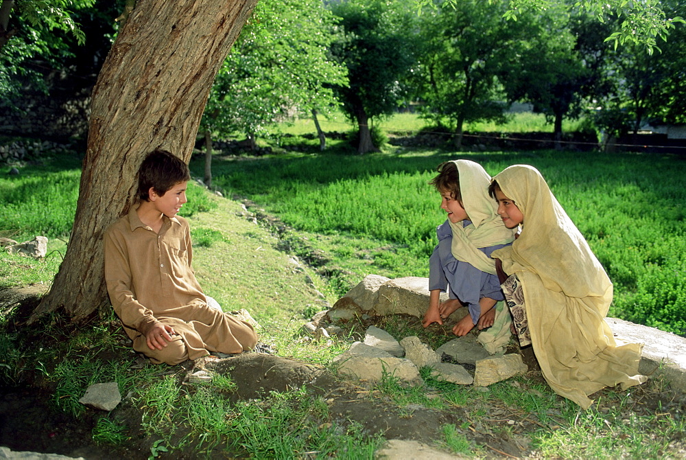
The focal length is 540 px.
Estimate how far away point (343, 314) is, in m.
4.914
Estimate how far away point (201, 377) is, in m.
3.198
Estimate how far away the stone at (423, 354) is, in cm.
359.4
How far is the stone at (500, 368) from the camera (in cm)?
333.4
